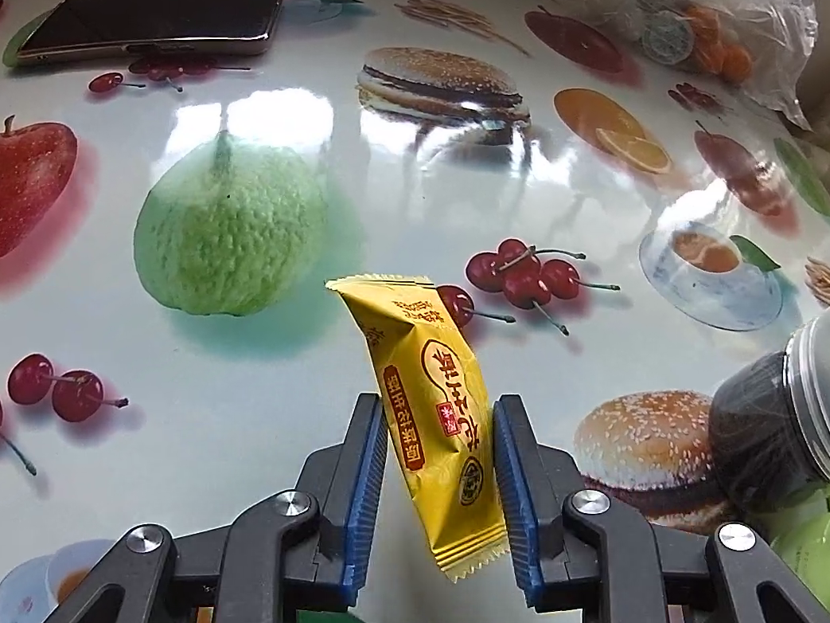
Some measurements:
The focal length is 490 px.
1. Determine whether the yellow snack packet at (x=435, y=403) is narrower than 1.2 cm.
no
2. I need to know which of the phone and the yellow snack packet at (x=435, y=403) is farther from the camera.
the phone
